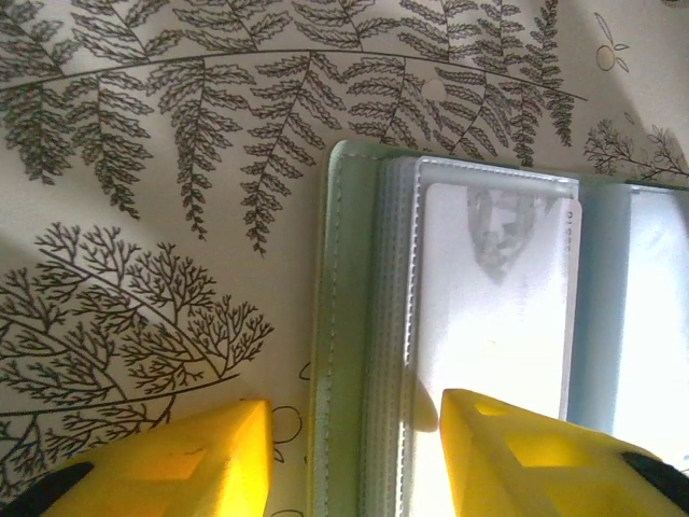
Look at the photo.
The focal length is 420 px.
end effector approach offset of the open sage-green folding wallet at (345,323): 12 mm.
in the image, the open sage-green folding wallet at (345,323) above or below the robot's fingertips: Above.
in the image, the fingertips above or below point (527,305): Below.
